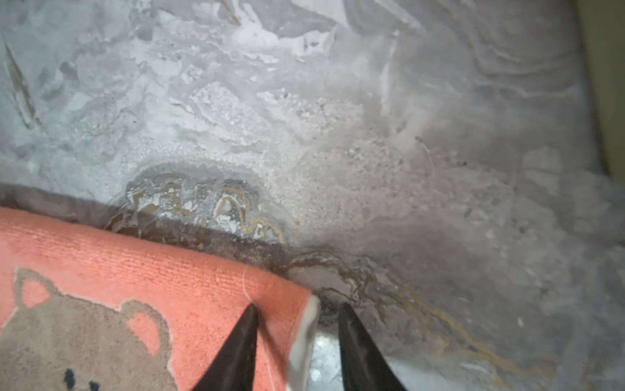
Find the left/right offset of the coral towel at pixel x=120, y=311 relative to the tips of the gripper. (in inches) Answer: 3.7 inches to the left
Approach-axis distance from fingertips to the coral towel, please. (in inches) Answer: about 0.7 inches
